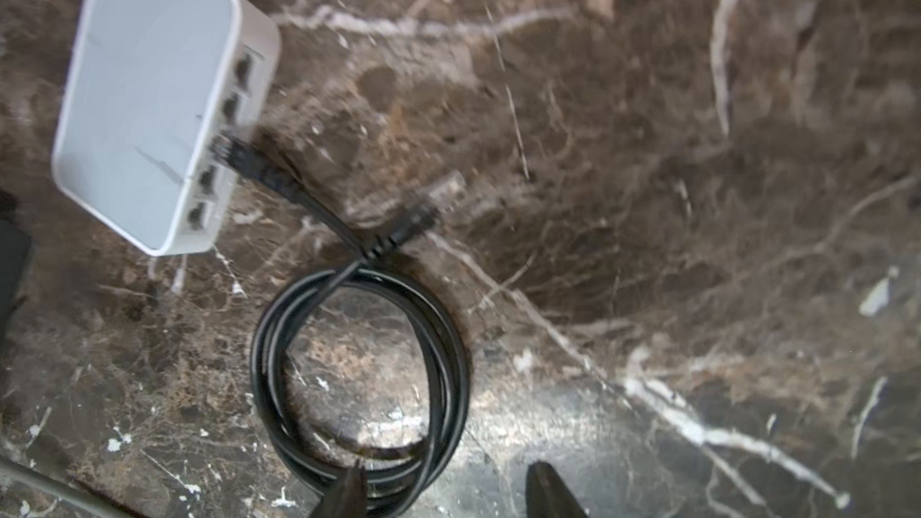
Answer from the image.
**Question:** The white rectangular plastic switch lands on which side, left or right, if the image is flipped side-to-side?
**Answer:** right

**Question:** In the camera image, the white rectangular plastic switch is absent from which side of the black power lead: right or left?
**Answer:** right

